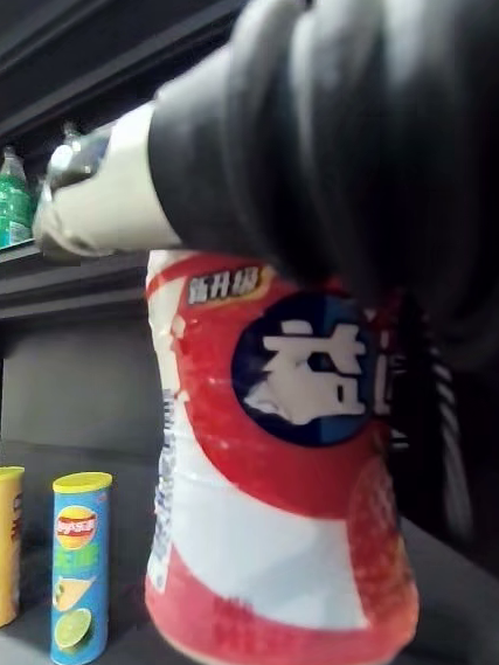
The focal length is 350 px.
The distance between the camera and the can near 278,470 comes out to 7.4 centimetres.
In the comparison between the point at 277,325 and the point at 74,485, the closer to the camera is the point at 277,325.
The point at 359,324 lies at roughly 7.6 centimetres from the camera.
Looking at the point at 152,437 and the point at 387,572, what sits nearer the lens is the point at 387,572.
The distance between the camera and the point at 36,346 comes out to 71.9 centimetres.
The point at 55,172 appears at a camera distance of 8.2 centimetres.
